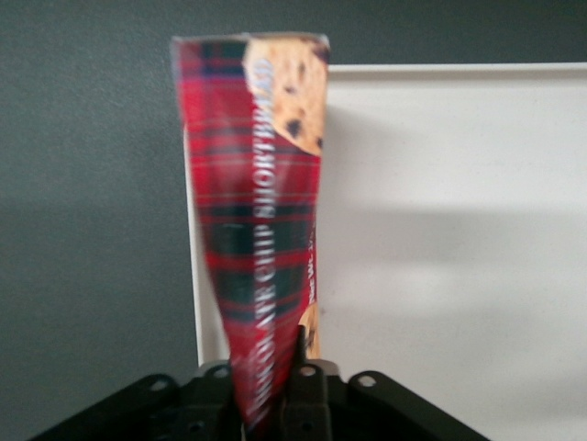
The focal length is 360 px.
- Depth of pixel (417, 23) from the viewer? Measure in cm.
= 18
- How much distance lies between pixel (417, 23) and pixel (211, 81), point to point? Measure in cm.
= 14
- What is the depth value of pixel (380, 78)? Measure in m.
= 0.19
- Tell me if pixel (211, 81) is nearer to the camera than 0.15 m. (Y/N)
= Y
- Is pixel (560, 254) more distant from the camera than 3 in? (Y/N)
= Y
